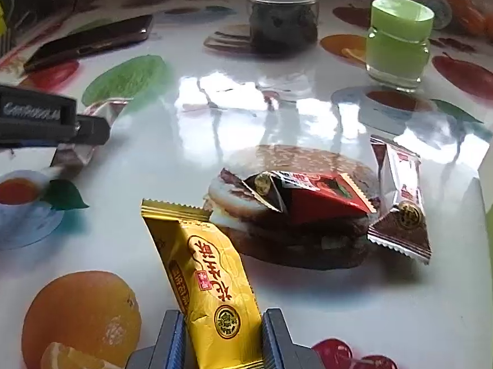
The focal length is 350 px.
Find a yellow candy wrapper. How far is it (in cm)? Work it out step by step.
Position in the image: (203, 267)
Opposite edges: (176, 297), (244, 272)
Size in pixels = √((244 - 176)² + (297 - 272)²) = 72 px
Physical size ≈ 2.7 cm
Depth = focal length · physical size / size in pixels = 350 · 2.7 / 72 = 13.1 cm
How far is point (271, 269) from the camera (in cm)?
15.5
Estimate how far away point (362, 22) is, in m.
0.322
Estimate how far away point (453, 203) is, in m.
0.162
